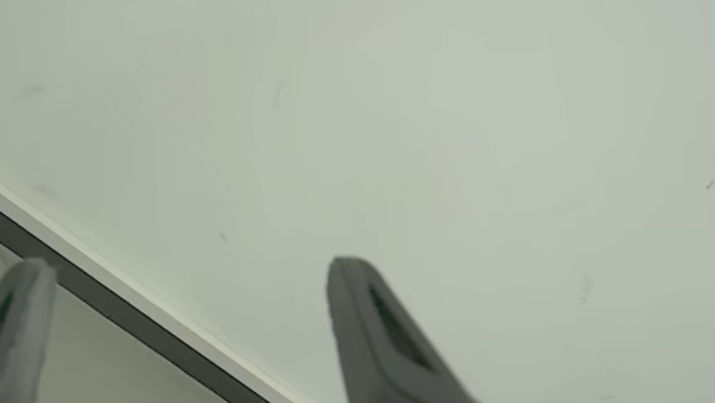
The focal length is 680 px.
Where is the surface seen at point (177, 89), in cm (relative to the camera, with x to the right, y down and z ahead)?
(-18.5, -11.8, 69.7)

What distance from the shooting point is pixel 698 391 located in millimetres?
955

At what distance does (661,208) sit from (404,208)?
0.266 metres

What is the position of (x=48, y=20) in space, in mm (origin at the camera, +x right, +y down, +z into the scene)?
(-308, -187, 643)

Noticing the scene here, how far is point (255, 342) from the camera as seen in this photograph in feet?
2.849

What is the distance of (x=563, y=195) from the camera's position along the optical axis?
0.803 meters

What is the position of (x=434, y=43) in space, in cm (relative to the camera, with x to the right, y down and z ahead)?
(7.1, -15.3, 70.6)

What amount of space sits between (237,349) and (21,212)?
1.074 ft

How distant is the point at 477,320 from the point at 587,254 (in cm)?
14.2

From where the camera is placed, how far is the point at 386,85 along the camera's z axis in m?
0.722

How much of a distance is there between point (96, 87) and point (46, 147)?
9.6cm

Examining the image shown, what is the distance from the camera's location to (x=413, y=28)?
697mm

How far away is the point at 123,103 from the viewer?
0.695 metres

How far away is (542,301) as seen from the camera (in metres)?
0.870

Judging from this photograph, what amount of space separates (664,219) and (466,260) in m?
0.206

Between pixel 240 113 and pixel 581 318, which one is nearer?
pixel 240 113

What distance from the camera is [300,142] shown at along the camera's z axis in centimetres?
74.1

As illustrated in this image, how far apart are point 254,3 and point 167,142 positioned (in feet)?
0.576

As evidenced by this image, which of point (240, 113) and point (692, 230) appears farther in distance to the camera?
point (692, 230)

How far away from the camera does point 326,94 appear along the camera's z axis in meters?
0.718
